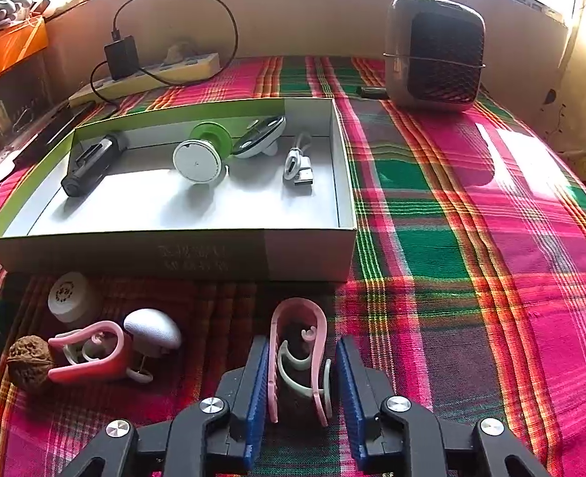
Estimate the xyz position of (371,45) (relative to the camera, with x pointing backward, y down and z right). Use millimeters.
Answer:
(-465, -344, 135)

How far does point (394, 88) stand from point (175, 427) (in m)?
0.339

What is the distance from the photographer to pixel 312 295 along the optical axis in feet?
0.474

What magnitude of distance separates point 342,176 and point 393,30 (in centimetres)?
21.5

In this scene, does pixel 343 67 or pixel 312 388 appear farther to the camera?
pixel 343 67

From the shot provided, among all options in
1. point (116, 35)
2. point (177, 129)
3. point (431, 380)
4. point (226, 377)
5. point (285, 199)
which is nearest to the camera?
point (226, 377)

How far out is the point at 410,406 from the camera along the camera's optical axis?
71 mm

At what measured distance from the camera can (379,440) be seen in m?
0.064

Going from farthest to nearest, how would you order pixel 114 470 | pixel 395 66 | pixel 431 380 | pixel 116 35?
pixel 116 35 → pixel 395 66 → pixel 431 380 → pixel 114 470

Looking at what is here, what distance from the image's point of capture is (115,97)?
0.397 metres

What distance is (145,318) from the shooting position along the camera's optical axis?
114 mm

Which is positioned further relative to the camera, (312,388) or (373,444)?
(312,388)

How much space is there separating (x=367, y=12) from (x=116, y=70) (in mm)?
420

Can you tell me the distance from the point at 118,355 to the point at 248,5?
544 millimetres

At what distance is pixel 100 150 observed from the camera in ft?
0.721

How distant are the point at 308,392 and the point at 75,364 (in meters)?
0.102

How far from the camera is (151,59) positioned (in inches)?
18.80

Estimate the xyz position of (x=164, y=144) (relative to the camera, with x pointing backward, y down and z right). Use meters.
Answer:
(-0.251, -0.085, -0.113)

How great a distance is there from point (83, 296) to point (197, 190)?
4.12 inches

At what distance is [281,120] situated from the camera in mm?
213

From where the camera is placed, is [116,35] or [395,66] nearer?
[395,66]

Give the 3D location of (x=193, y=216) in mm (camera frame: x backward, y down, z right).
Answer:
(-186, -14, -61)

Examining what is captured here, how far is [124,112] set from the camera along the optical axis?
339 mm
